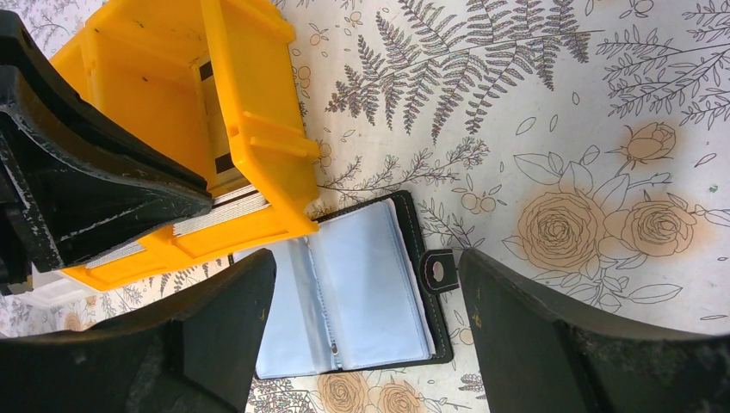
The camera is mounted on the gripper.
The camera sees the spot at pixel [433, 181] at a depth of 22.2 cm.
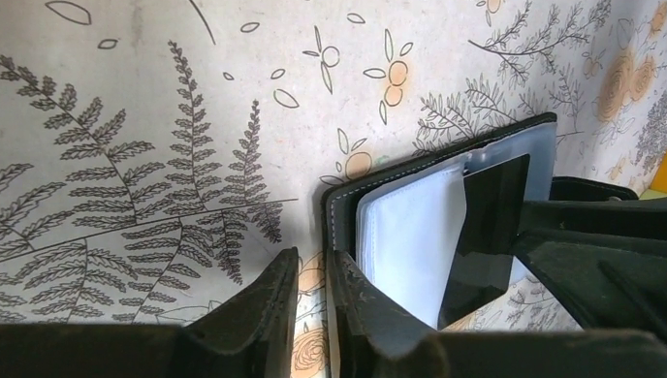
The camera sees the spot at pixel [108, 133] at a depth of 10.2 cm.
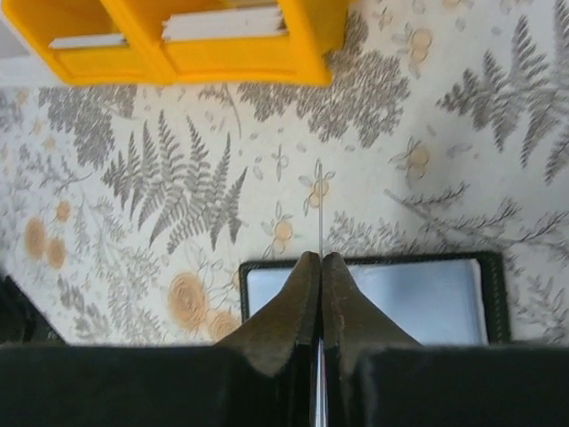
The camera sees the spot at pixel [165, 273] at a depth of 35.5 cm.
